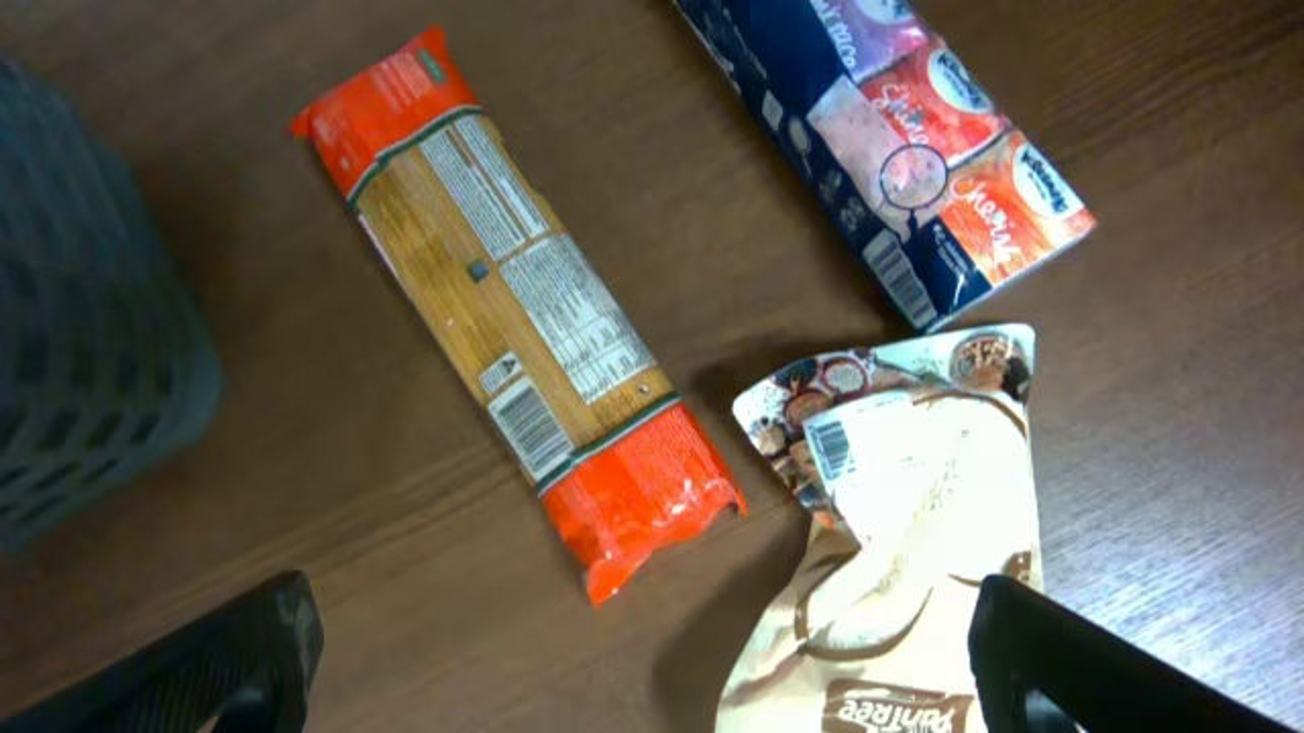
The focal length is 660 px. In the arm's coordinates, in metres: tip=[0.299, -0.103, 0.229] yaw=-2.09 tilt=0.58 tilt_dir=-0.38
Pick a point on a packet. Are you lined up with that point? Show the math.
Packet: at (532, 328)
Going straight down, the gripper lands at: (687, 508)
Error right in the image ≈ -0.074 m
Error up in the image ≈ 0.082 m
Image right, in the arm's axes = (cos(yaw), sin(yaw)) = (cos(-2.09), sin(-2.09)) = (-0.496, -0.868)
Image up, in the arm's axes = (-sin(yaw), cos(yaw)) = (0.868, -0.496)
Move = error right × image right + error up × image up = -0.074 × (-0.496, -0.868) + 0.082 × (0.868, -0.496) = (0.108, 0.024) m
Goal = tip + move = (0.299, -0.103) + (0.108, 0.024) = (0.407, -0.079) m
Length of the move = √(0.108² + 0.024²) = 0.111 m
Lined up (within 0.02 m)? 0.111 ≥ 0.02, so no
